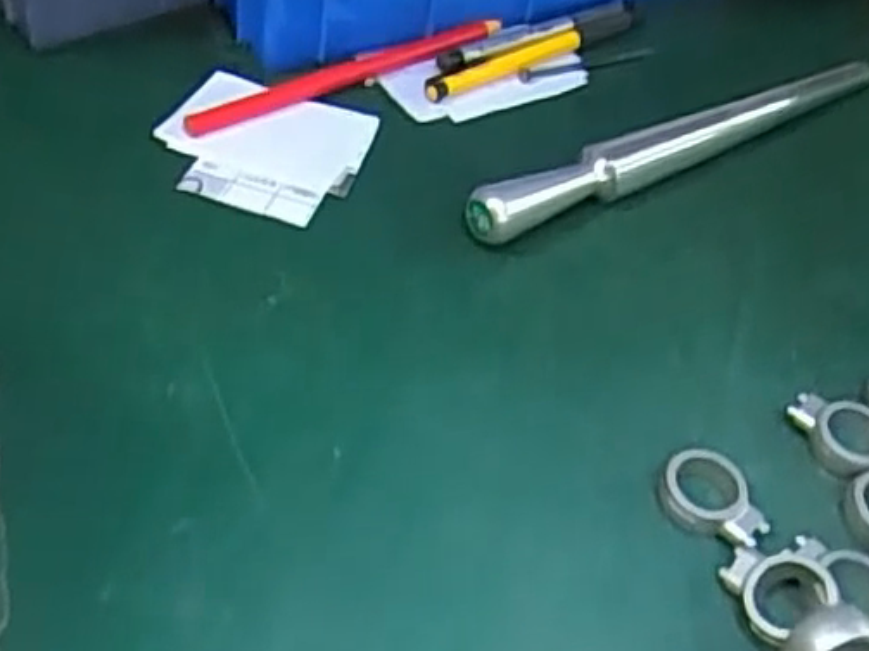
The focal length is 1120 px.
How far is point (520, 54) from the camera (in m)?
0.51
